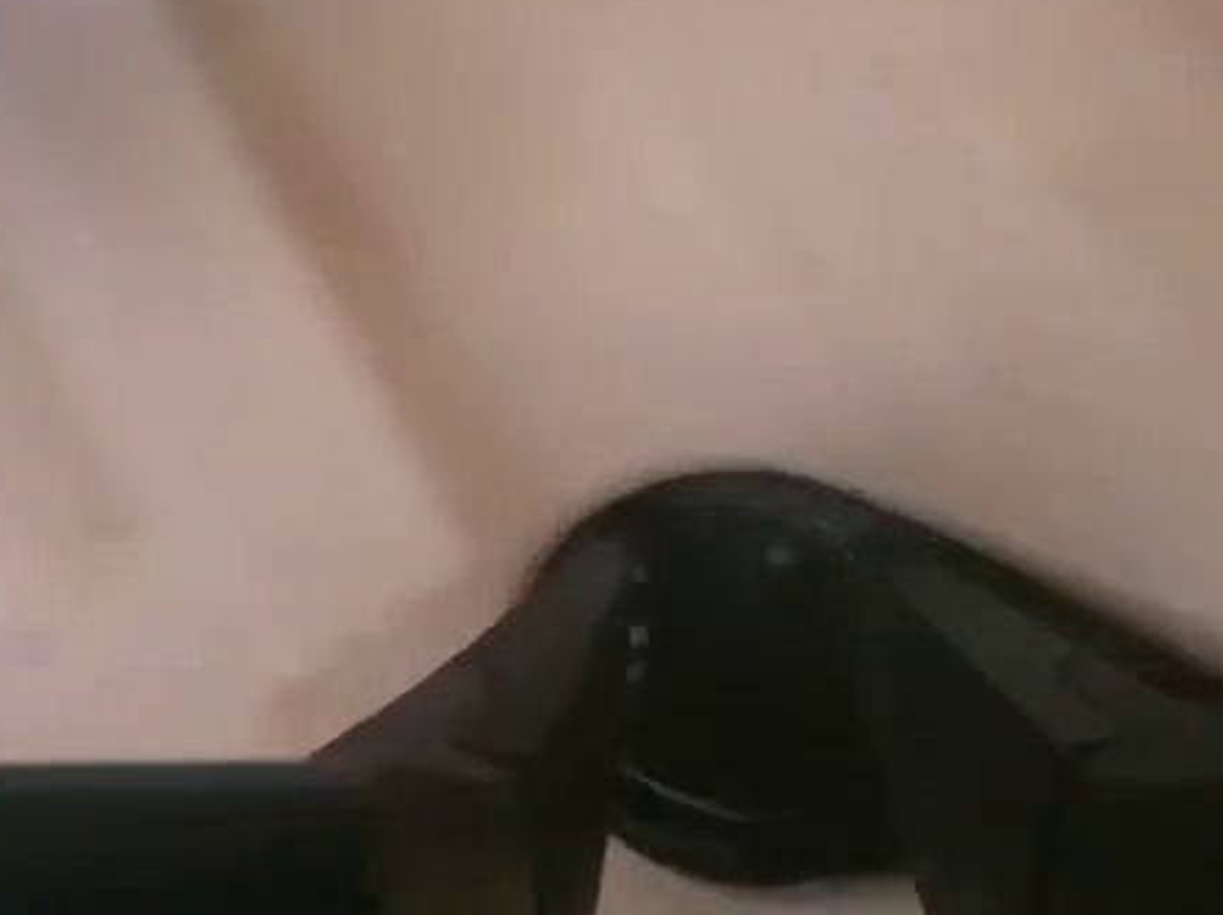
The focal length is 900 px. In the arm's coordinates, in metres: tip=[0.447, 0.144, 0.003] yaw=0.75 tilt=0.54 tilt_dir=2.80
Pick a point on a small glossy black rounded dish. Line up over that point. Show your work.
Small glossy black rounded dish: at (741, 666)
Where the gripper would land: (753, 571)
Gap right in the picture: about -0.002 m
Gap up in the picture: about -0.012 m
Picture right, in the arm's axes = (cos(yaw), sin(yaw)) = (cos(0.75), sin(0.75)) = (0.732, 0.682)
Picture up, in the arm's axes = (-sin(yaw), cos(yaw)) = (-0.682, 0.732)
Move = gap right * picture right + gap up * picture up = -0.002 * (0.732, 0.682) + (-0.012) * (-0.682, 0.732) = (0.007, -0.010) m
Target = tip + move = (0.447, 0.144) + (0.007, -0.010) = (0.454, 0.134) m
Length of the move = sqrt(0.007^2 + (-0.010)^2) = 0.012 m
Lined up before moving (within 0.02 m)? 0.012 < 0.02, so yes
